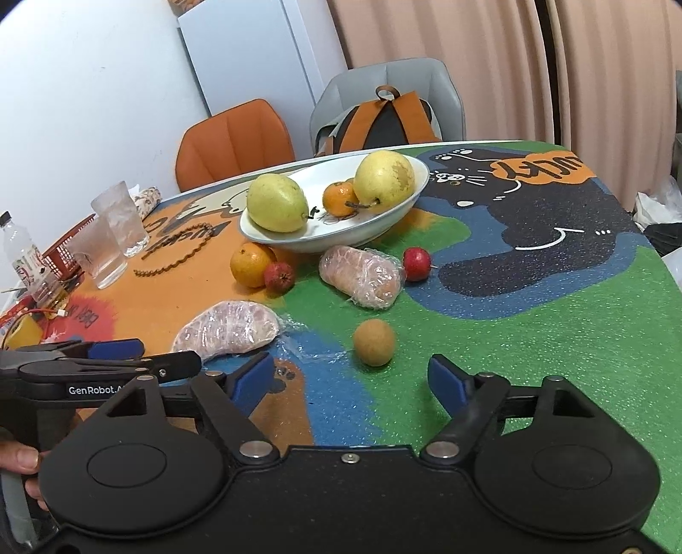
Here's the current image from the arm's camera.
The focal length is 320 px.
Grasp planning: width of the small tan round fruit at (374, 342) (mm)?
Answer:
~25 mm
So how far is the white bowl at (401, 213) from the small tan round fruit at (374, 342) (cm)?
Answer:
~13.2 cm
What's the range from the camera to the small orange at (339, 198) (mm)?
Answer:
~320 mm
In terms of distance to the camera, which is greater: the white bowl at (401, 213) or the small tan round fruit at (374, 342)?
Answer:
The white bowl
